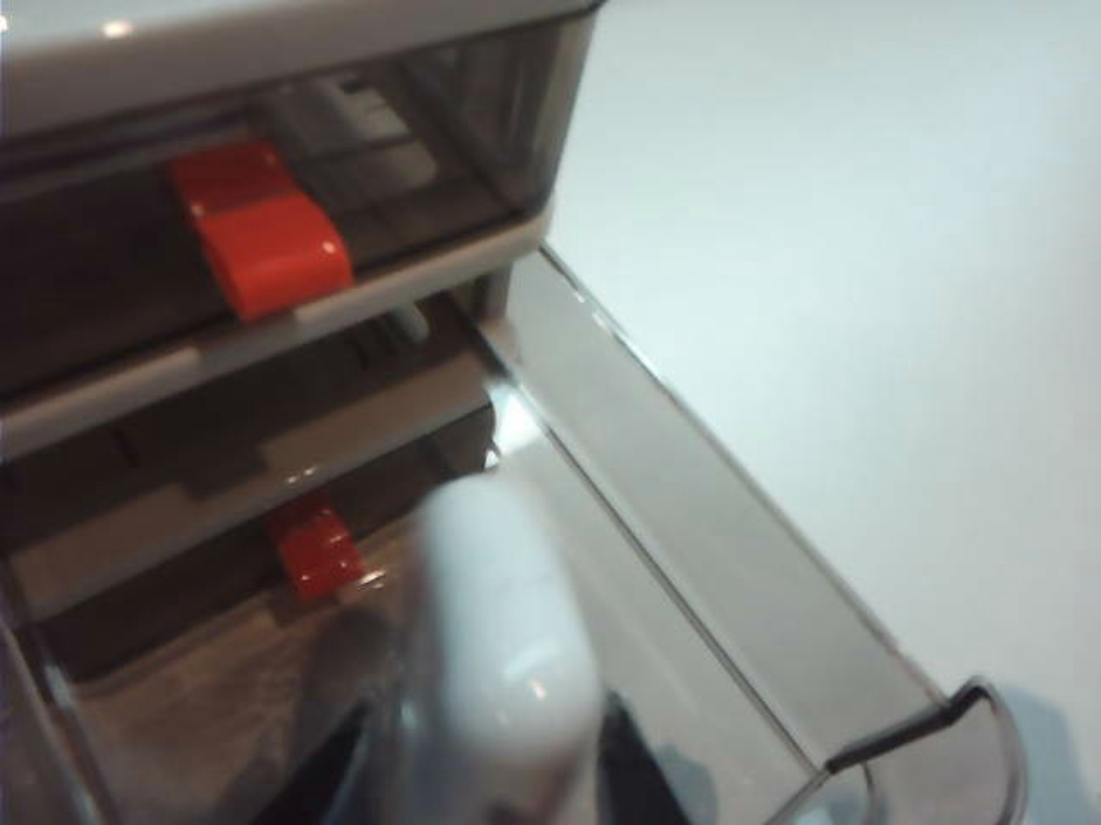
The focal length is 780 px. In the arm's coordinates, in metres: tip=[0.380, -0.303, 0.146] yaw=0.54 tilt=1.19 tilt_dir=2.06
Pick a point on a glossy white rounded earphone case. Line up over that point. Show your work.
Glossy white rounded earphone case: at (498, 662)
Going straight down, the gripper lands at: (488, 726)
Error right in the image: about -0.001 m
Error up in the image: about 0.003 m
Image right, in the arm's axes = (cos(yaw), sin(yaw)) = (cos(0.54), sin(0.54)) = (0.858, 0.514)
Image up, in the arm's axes = (-sin(yaw), cos(yaw)) = (-0.514, 0.858)
Move = error right * image right + error up * image up = -0.001 * (0.858, 0.514) + 0.003 * (-0.514, 0.858) = (-0.002, 0.002) m
Target = tip + move = (0.380, -0.303) + (-0.002, 0.002) = (0.378, -0.301) m
Length of the move = sqrt((-0.002)^2 + 0.002^2) = 0.003 m
Lined up to begin with (within 0.02 m)? 0.003 < 0.02, so yes
